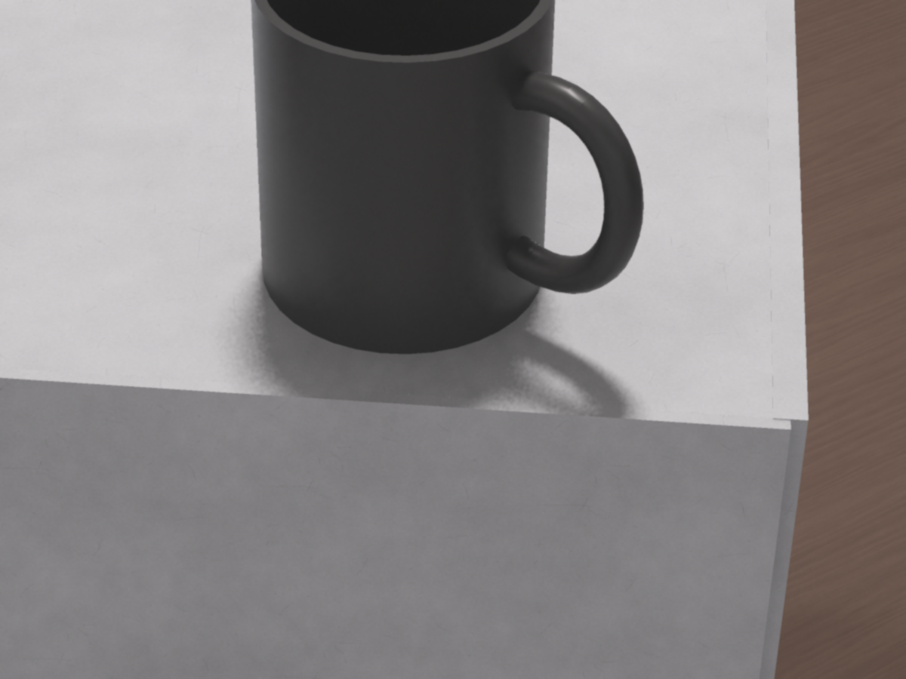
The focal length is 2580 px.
Taking depth into account, the spot at pixel (143, 550) and the spot at pixel (360, 218) are one hundred nineteen millimetres apart.
Taking depth into account, the mug seen at (421, 168) and the spot at pixel (550, 201) are ninety-eight millimetres apart.
Taking depth into account, the spot at pixel (616, 388) and the spot at pixel (719, 163) are one hundred eight millimetres apart.
Taking depth into account, the spot at pixel (20, 210) and the spot at pixel (378, 115) are one hundred forty-one millimetres apart.
The mug seen at (421, 168) lies at roughly six hundred forty-one millimetres from the camera.
The spot at pixel (550, 201) sits seven hundred thirty-three millimetres from the camera.
Seen from the camera, the spot at pixel (616, 388) lies at a depth of six hundred sixty-eight millimetres.
